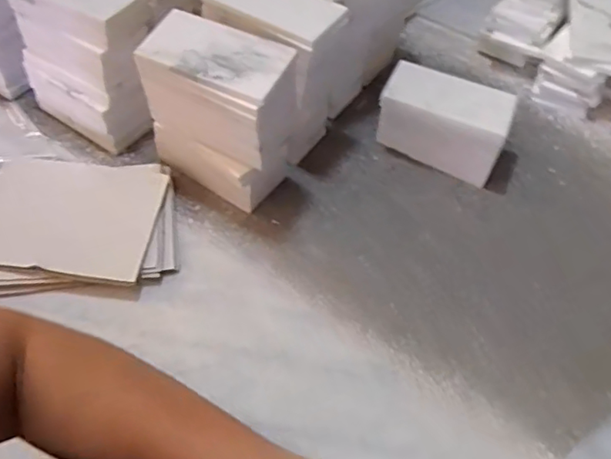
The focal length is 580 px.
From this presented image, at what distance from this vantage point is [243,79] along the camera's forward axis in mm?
552

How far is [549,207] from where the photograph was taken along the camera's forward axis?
74.7 centimetres

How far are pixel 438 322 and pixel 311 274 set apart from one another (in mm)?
143

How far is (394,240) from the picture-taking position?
27.31 inches

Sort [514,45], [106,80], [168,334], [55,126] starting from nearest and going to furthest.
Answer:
[168,334] < [106,80] < [55,126] < [514,45]

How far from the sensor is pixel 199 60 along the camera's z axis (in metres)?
0.558

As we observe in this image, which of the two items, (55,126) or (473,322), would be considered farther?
(55,126)

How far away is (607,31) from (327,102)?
1.290 feet

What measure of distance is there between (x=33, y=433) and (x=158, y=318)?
249 millimetres

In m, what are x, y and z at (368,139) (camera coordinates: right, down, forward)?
(0.086, -0.123, 0.794)

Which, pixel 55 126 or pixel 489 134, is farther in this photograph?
pixel 55 126

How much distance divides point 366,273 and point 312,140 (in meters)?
0.212

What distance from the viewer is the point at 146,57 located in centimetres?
57.3

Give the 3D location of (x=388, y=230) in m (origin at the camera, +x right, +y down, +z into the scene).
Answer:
(0.099, 0.000, 0.704)

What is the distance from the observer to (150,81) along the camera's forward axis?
60.9 cm

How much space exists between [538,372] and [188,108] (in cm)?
45.1

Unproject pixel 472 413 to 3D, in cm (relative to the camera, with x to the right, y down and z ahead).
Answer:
(15.8, 17.3, 57.9)

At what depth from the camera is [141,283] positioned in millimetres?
616

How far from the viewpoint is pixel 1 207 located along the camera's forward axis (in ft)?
2.178

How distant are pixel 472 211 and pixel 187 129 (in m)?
0.359

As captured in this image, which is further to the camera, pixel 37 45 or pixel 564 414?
pixel 37 45

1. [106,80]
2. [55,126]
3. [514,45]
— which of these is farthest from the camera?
[514,45]

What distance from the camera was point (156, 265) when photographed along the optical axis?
62.6 centimetres
